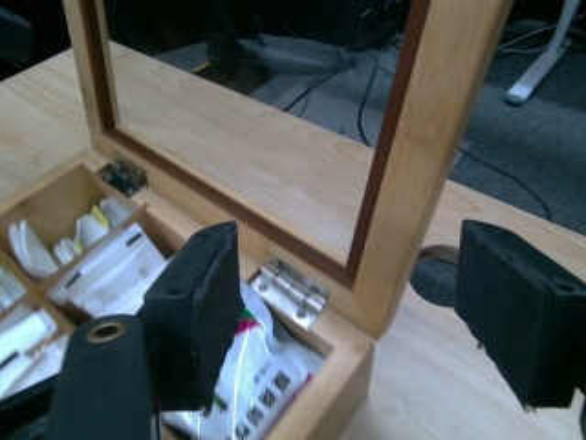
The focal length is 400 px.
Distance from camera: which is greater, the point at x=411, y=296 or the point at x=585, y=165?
the point at x=585, y=165
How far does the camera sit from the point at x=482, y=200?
about 30.3 cm
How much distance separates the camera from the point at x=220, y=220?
about 21.0 cm
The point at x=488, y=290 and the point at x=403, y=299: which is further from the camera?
the point at x=403, y=299
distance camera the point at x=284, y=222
about 18.5 cm
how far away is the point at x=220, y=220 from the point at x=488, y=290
about 14.9 cm
